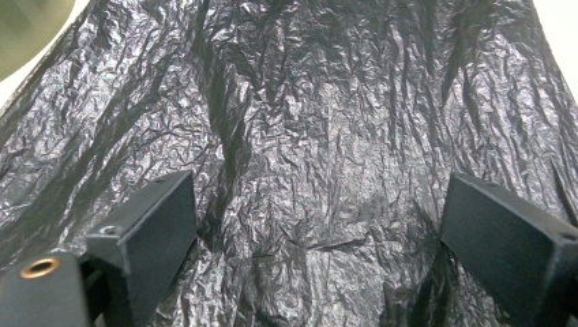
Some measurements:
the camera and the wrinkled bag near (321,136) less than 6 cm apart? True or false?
false
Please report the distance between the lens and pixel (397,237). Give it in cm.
11.7 cm.
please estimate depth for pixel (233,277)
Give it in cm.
Roughly 11.2 cm from the viewpoint.
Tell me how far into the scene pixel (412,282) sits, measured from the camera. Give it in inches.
Depth: 4.3 in.
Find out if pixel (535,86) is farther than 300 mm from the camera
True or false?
false
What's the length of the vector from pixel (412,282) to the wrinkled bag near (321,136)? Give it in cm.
Best guess: 7.1 cm.
